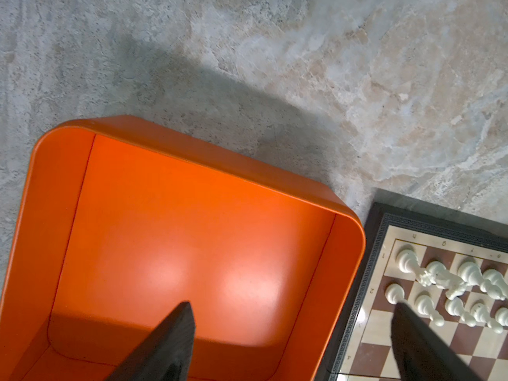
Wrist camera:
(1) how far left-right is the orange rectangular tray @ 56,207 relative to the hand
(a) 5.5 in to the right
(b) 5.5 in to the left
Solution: b
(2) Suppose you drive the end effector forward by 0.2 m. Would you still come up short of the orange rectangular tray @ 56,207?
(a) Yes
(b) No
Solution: b
